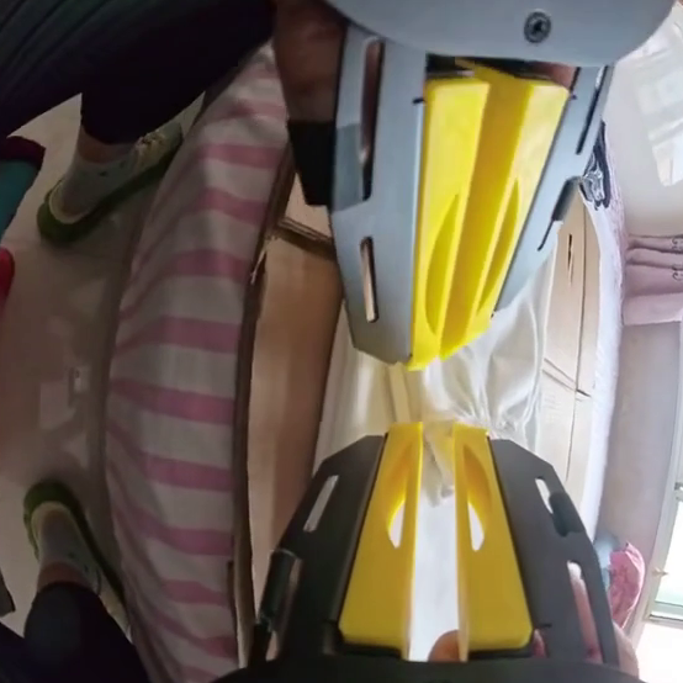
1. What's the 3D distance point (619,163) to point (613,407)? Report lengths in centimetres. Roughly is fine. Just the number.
204
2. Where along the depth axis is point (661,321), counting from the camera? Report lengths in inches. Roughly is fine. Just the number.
85
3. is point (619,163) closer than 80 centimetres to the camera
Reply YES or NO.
NO.
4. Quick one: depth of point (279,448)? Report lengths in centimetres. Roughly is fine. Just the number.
22
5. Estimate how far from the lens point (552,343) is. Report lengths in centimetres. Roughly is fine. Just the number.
68
